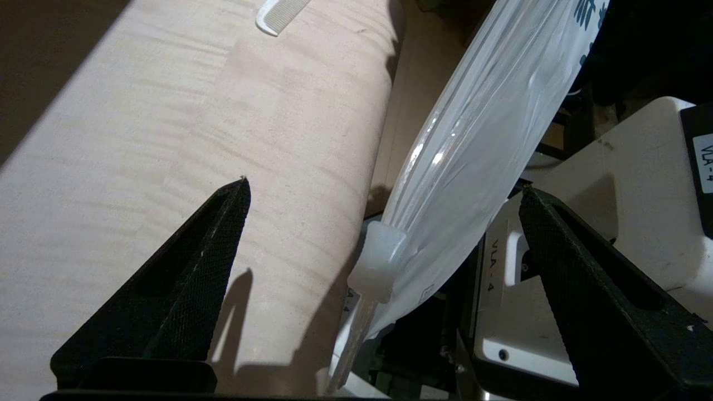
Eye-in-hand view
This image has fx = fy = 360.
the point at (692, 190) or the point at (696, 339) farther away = The point at (692, 190)
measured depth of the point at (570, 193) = 12.5 inches
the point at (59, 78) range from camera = 9.1 inches
